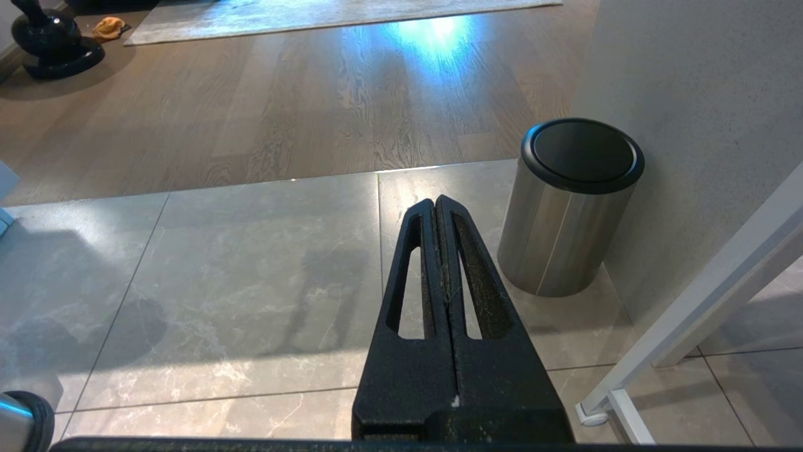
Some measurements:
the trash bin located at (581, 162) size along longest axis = 14 inches
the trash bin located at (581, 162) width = 8 inches
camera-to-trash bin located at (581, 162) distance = 27 inches
